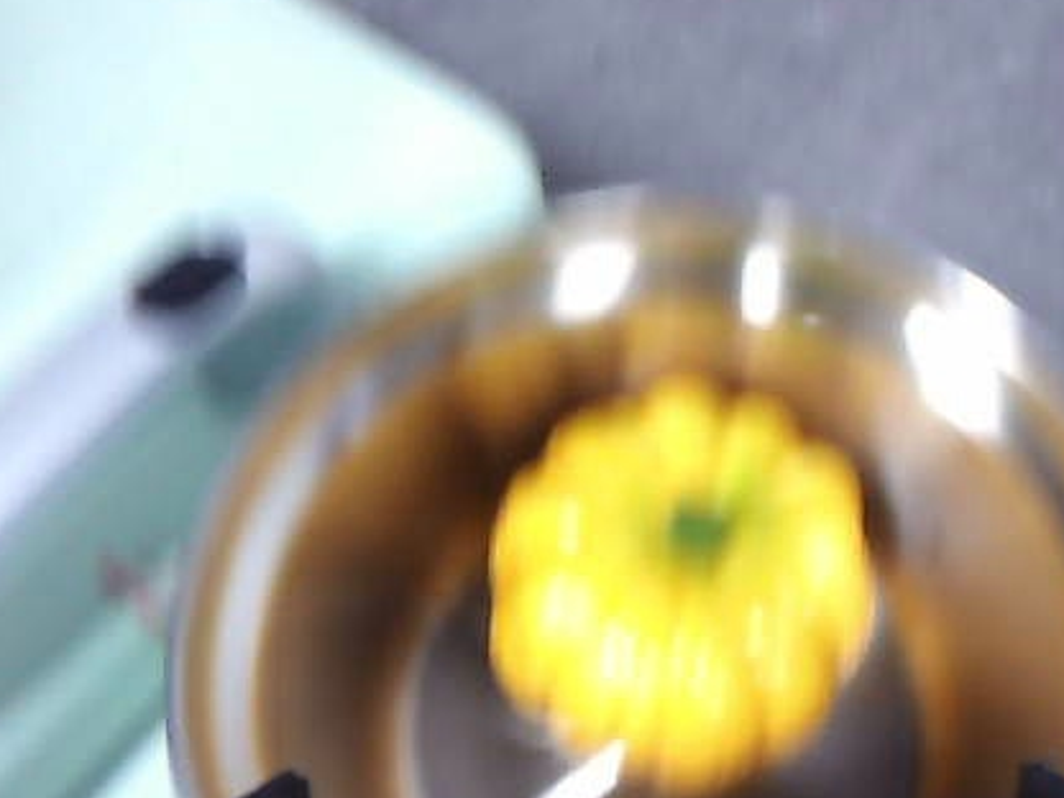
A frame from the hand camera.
### The pumpkin width (centimeters)? Digits only.
7.8

### Checking: how far is the pumpkin from my camera right now (centimeters)? Digits only.
22.0

